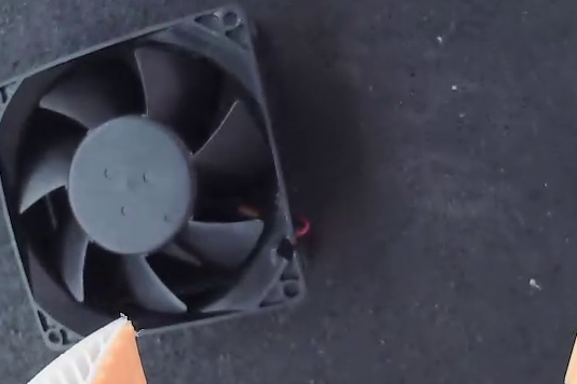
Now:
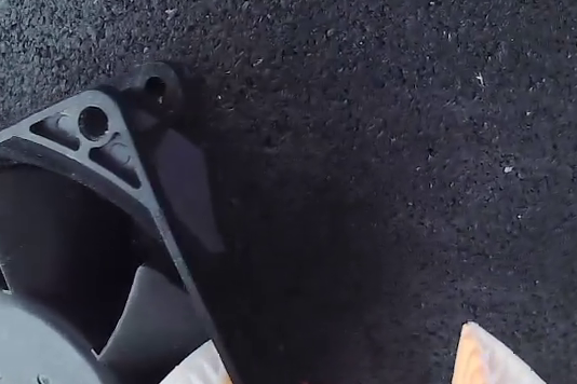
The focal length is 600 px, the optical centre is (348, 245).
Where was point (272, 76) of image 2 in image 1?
[329, 28]
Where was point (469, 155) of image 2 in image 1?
[431, 77]
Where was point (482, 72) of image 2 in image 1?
[438, 33]
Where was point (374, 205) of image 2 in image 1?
[379, 102]
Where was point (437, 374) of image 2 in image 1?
[414, 219]
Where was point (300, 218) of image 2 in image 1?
[337, 107]
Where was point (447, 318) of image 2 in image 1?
[420, 177]
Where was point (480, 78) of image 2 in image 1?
[437, 36]
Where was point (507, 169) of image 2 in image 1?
[452, 86]
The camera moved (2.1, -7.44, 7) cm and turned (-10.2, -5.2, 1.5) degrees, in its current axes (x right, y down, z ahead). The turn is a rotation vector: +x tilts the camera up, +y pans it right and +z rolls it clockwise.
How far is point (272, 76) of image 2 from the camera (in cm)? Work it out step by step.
Match in image 1: (329, 28)
Lens distortion: too large to triangulate
Depth ≈ 10.1 cm
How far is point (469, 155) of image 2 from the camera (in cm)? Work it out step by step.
Match in image 1: (431, 77)
Lens distortion: too large to triangulate
Depth ≈ 10.7 cm
